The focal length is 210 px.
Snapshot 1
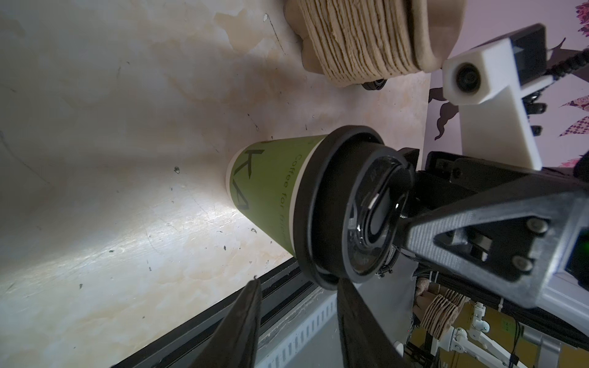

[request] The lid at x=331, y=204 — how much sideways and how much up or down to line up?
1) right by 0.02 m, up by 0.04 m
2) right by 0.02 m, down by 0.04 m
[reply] 1) right by 0.02 m, up by 0.04 m
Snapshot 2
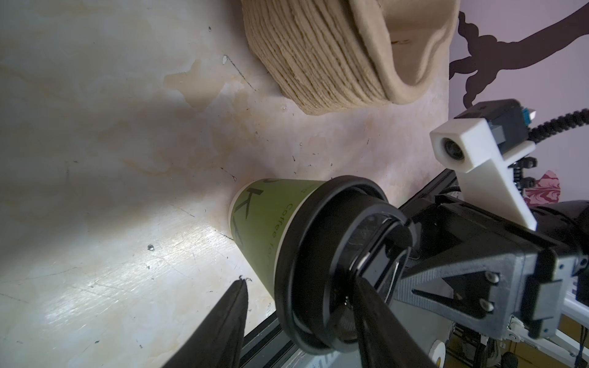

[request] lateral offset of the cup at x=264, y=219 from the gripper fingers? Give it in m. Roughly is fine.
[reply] Left by 0.02 m
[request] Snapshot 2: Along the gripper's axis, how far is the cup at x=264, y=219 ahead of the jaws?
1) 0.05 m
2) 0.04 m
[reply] 2) 0.04 m
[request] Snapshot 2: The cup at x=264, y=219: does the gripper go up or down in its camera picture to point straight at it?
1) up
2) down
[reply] 1) up
